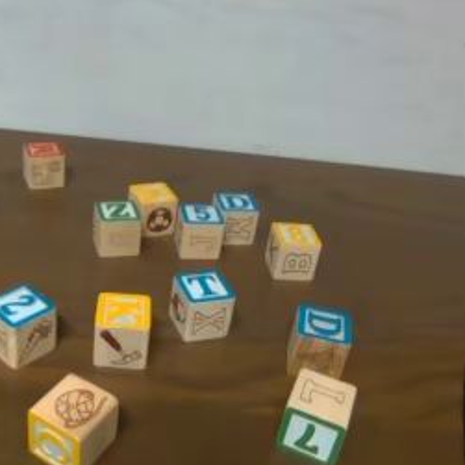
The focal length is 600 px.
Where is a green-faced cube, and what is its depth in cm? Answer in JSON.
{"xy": [115, 213], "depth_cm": 42.6}
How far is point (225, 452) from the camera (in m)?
0.299
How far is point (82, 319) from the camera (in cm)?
37.4
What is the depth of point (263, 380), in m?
0.344
